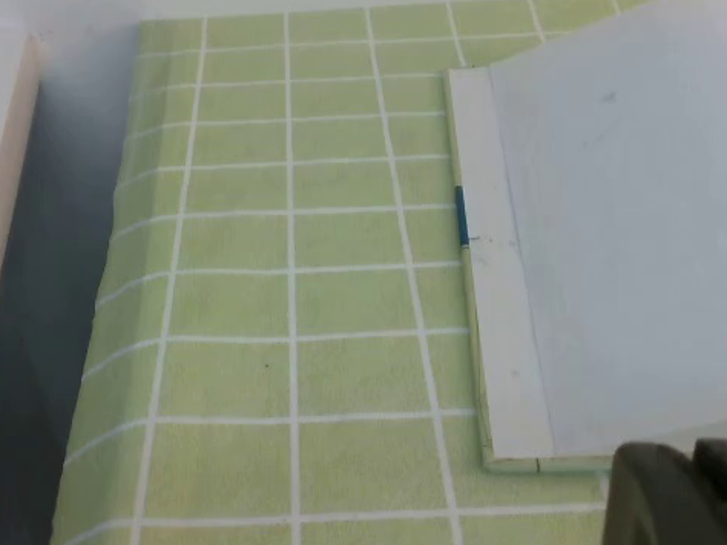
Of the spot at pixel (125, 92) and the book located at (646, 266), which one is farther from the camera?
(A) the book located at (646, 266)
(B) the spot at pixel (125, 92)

B

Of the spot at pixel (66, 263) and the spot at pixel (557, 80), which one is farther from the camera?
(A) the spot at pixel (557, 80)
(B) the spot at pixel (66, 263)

B

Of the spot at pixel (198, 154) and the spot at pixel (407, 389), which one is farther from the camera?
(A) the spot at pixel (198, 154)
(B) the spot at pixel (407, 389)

A

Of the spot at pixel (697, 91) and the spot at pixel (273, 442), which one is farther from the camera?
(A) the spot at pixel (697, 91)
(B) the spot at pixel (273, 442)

A

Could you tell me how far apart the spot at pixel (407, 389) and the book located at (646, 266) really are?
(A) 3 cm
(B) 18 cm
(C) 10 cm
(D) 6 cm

C

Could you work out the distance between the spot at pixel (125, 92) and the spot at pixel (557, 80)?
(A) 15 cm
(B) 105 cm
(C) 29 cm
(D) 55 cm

C

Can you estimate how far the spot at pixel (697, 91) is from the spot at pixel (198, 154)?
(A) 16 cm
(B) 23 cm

B

